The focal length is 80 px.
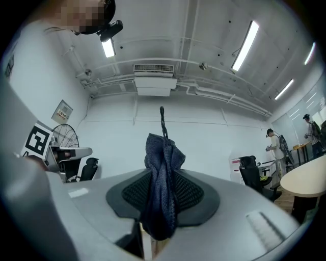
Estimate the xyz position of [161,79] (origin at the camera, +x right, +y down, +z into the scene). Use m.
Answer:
(-0.044, -1.165, 1.566)

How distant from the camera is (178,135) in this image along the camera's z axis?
5.642 feet

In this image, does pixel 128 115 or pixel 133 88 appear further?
pixel 133 88

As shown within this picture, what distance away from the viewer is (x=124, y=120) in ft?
5.948

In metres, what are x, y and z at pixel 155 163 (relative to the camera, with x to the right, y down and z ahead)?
(-0.011, 0.047, 0.101)

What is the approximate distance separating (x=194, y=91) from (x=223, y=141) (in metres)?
1.541

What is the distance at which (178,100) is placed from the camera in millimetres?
2215

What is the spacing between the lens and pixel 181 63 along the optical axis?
163.3 centimetres

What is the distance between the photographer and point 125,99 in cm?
213.1

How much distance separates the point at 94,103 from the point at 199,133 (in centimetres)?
338.8

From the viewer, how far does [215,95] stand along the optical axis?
69.82 inches

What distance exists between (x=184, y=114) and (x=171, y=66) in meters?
1.195

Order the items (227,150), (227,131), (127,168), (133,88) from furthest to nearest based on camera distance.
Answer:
1. (133,88)
2. (227,131)
3. (227,150)
4. (127,168)

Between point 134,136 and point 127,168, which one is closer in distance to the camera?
point 127,168

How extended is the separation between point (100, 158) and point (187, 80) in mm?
2761

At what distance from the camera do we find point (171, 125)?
5.981 ft

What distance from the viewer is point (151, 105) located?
2073 mm
